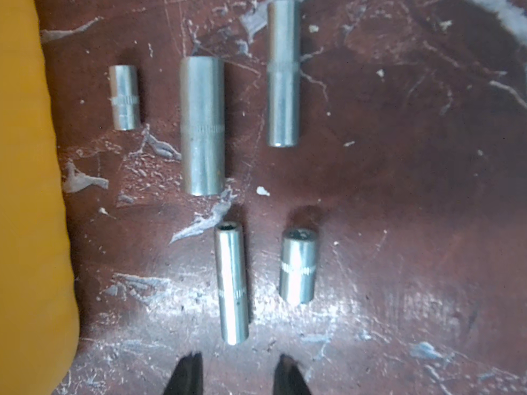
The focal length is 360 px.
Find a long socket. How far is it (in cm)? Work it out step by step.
Pixel: (201, 74)
Opposite edges: (181, 126), (223, 125)
Apparent size = sqrt((223 - 181)^2 + (126 - 125)^2) = 42 px
True size ≈ 1.6 cm
Distance = focal length * true size / apparent size = 360 * 1.6 / 42 = 13.7 cm
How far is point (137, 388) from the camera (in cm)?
18.2
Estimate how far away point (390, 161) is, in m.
0.13
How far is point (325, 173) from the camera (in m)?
0.14
